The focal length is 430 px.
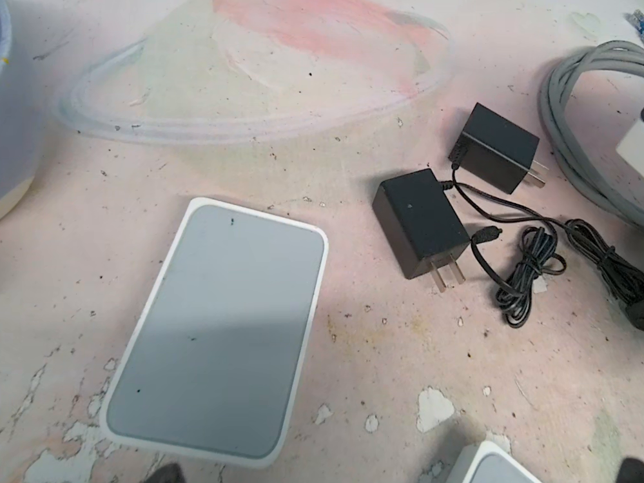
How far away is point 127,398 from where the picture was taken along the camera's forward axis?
0.186m

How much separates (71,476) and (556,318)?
0.804ft

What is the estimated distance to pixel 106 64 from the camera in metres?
0.290

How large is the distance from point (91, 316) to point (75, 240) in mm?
39

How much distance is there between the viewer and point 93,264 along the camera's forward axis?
23.3 centimetres

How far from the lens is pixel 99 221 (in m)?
0.243

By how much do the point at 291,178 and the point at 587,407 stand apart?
0.682ft

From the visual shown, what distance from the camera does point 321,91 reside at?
301 mm

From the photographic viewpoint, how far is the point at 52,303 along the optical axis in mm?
223

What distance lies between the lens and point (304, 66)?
12.21 inches

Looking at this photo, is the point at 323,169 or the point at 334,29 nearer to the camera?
the point at 323,169

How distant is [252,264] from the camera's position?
0.215 metres

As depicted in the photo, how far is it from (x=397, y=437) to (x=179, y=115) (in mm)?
211

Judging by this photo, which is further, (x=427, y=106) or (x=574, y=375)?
(x=427, y=106)

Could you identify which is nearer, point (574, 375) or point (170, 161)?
point (574, 375)

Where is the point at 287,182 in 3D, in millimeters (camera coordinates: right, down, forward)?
(-18, -32, 265)

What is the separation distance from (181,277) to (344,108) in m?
0.154

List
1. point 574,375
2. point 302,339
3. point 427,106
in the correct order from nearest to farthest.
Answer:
point 302,339 → point 574,375 → point 427,106

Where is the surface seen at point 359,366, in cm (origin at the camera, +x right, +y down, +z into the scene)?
(2.1, 5.9, 22.0)

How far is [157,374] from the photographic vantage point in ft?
0.625

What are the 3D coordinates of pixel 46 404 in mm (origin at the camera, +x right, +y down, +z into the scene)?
(-110, 62, 204)

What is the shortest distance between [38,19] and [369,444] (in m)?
0.308

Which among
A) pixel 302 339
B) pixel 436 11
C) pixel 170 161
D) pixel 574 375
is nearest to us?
pixel 302 339
